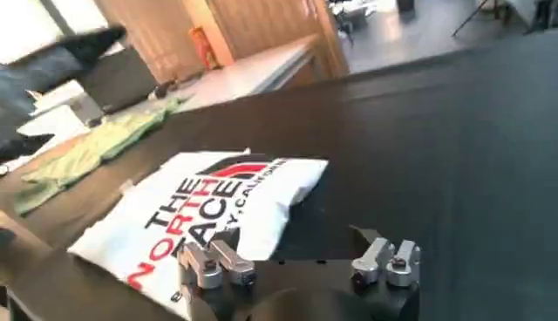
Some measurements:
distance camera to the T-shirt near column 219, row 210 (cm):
32.6
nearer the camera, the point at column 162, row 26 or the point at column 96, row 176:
point at column 96, row 176
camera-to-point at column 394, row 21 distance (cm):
429.9
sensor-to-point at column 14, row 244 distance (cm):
54.2
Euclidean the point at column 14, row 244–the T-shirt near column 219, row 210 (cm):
50.3
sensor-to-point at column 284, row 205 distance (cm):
29.1
